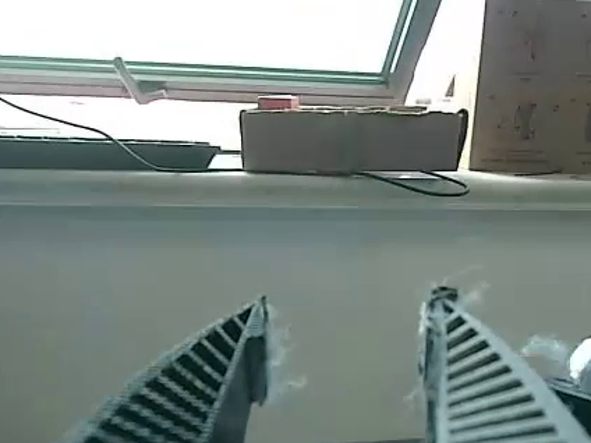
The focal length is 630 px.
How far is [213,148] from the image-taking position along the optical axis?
0.54 metres

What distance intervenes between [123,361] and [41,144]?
20.3 cm

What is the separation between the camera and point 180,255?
1.826 feet

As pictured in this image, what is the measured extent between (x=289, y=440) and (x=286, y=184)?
0.820 feet

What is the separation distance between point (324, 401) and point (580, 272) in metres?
0.28

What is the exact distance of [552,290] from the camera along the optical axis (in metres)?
0.62

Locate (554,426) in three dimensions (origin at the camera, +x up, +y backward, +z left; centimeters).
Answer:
(-3.0, -9.2, -3.7)

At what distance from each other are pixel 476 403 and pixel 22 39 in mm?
852

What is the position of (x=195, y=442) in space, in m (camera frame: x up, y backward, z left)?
(-0.033, -0.094, 0.015)

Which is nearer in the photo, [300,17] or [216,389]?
[216,389]

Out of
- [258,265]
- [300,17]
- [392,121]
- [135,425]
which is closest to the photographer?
[135,425]

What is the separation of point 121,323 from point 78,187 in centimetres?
12.7

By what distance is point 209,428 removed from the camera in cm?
9.7

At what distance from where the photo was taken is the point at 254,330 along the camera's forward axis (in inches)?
4.97

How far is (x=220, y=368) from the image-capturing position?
114 mm

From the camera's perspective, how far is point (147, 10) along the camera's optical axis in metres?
0.80

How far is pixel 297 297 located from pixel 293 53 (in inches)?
15.66

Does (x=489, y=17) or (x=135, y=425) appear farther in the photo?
(x=489, y=17)

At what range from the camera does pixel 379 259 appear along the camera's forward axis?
0.59 meters

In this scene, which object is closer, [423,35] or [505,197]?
[505,197]

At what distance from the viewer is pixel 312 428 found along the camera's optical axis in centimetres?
60.8

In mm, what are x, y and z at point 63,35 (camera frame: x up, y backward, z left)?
(241, -815, 300)

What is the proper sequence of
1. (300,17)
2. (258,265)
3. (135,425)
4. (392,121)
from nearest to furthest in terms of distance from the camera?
(135,425) < (392,121) < (258,265) < (300,17)
